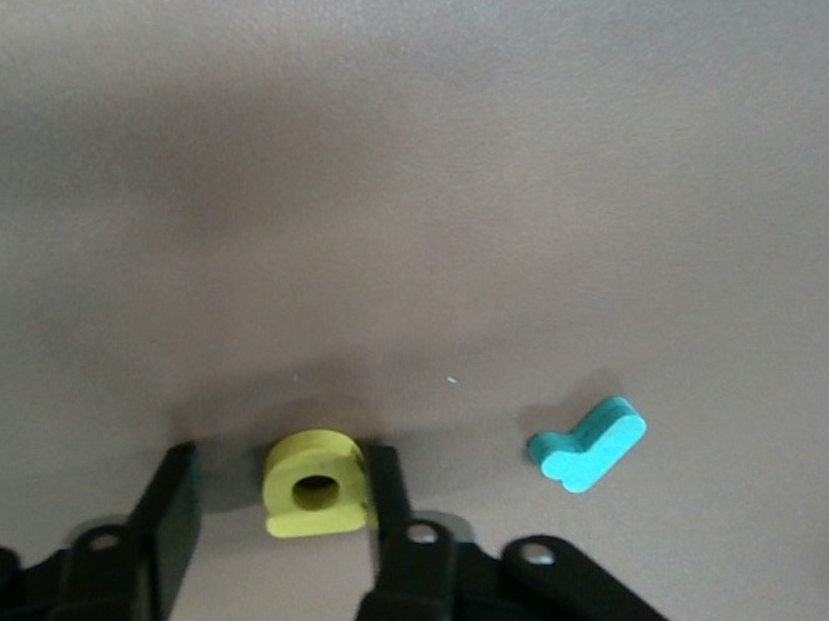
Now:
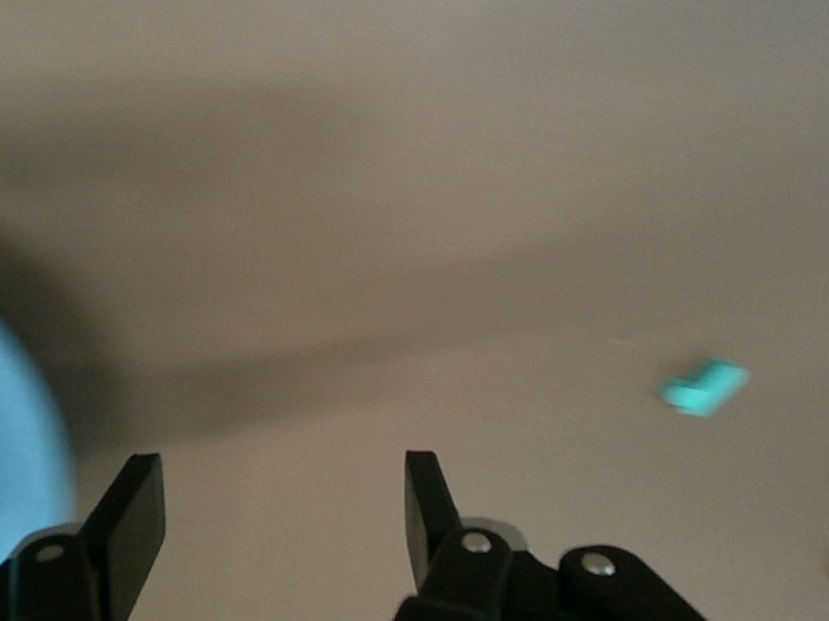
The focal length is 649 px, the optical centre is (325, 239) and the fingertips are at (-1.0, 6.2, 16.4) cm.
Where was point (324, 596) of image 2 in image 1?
out of view
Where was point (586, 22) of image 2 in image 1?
out of view
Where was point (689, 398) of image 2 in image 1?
[561, 462]
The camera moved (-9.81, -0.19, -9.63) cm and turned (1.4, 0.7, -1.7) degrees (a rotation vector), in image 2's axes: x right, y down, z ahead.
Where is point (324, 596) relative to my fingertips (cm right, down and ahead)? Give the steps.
Same point in image 1: out of view, so can't triangulate
Estimated depth ≈ 27.6 cm
Right of the camera = (x − centre x) × depth ÷ focal length = (324 − 325) × 27.6 ÷ 649 = 0.0 cm
Down from the camera = (y − centre y) × depth ÷ focal length = (596 − 239) × 27.6 ÷ 649 = 15.2 cm
Offset = (right, down, depth) − fingertips = (0.0, 15.2, 27.6) − (-1.0, 6.2, 16.4) = (1.0, 9.0, 11.2) cm
Would closing now pinch that exact spot? no
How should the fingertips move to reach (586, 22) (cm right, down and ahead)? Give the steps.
Same point in image 1: out of view, so can't triangulate
Estimated depth ≈ 21.1 cm
Right of the camera = (x − centre x) × depth ÷ focal length = (586 − 325) × 21.1 ÷ 649 = 8.5 cm
Down from the camera = (y − centre y) × depth ÷ focal length = (22 − 239) × 21.1 ÷ 649 = -7.1 cm
Offset = (right, down, depth) − fingertips = (8.5, -7.1, 21.1) − (-1.0, 6.2, 16.4) = (9.5, -13.3, 4.7) cm
Would closing now pinch that exact spot? no
